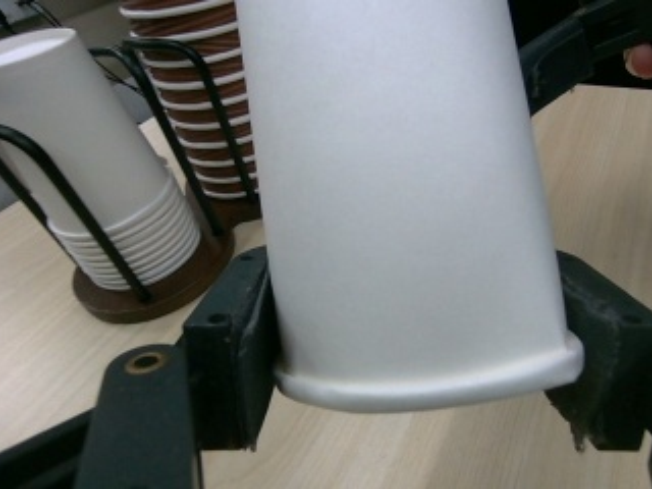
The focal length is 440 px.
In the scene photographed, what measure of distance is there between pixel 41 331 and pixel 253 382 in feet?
0.909

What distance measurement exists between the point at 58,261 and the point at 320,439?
25.4 cm

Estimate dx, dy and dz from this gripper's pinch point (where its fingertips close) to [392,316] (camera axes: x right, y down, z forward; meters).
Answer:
(-0.010, 0.003, -0.048)

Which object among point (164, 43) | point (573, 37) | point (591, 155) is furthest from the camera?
point (591, 155)

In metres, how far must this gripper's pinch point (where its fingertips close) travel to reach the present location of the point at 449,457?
0.114

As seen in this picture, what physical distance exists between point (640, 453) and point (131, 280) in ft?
0.865

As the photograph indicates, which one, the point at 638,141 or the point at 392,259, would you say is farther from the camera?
the point at 638,141

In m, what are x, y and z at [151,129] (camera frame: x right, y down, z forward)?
(-0.187, -0.125, 0.497)

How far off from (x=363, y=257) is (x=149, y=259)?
0.236 m

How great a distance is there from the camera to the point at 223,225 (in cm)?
31.6

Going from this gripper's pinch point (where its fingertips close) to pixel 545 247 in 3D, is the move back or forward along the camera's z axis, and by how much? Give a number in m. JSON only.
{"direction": "back", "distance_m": 0.044}

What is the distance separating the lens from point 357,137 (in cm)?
6.5

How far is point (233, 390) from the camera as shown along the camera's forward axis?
0.225 ft

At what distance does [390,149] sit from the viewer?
0.064 m

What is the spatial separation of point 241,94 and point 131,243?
113 millimetres

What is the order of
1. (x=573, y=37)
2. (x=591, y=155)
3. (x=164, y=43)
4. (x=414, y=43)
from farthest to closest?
(x=591, y=155) > (x=164, y=43) > (x=573, y=37) > (x=414, y=43)

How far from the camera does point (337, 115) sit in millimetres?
66

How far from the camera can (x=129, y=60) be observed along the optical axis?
0.240 m

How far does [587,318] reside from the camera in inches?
2.69

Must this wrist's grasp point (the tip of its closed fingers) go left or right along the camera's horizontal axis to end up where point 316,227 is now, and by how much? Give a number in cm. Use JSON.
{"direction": "left", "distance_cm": 2.1}

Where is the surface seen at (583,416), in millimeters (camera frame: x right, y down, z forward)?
(43, 29, 69)

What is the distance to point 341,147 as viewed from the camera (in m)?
0.066

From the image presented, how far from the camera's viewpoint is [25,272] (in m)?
0.343

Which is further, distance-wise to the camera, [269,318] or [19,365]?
[19,365]

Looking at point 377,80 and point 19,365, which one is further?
point 19,365

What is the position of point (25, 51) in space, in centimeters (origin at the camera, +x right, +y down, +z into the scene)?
(-13.7, -8.8, 21.4)

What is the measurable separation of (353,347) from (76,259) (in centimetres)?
26.3
